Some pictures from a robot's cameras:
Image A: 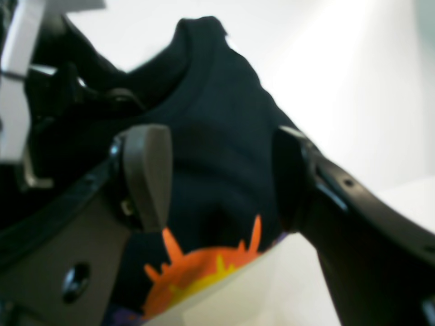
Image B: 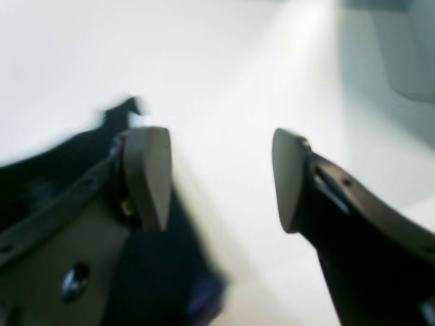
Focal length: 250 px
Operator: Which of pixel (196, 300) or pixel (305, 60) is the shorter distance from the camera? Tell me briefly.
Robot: Pretty sure it's pixel (196, 300).
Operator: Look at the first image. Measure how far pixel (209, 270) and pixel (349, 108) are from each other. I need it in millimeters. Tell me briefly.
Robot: That's roughly 215 mm.
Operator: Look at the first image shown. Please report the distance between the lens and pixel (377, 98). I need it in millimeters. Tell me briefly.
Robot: Maybe 268 mm.
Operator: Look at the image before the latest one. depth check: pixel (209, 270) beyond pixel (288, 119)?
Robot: no
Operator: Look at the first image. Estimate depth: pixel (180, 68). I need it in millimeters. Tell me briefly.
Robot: Roughly 245 mm.
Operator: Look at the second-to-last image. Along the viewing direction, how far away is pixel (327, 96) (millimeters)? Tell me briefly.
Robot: Depth: 265 mm.
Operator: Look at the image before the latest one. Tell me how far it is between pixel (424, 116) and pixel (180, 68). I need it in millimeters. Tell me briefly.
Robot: I get 265 mm.
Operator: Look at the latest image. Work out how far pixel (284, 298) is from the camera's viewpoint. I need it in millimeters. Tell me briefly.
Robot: I'd say 207 mm.
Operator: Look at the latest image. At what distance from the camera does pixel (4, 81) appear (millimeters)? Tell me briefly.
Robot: I'd estimate 301 mm.
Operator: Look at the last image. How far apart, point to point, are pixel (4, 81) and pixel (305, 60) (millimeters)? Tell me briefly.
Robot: ~390 mm
